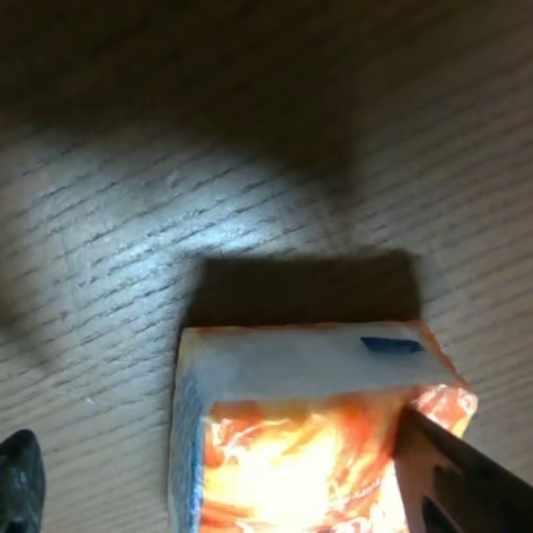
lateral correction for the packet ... Right.
